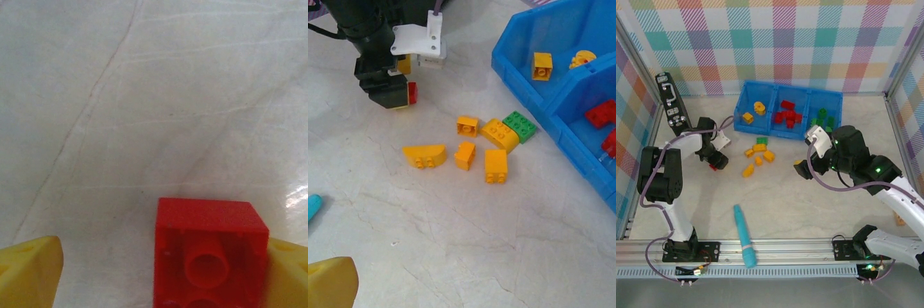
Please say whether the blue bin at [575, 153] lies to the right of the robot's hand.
Yes

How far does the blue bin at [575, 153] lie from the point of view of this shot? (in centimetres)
Roughly 39.3 centimeters

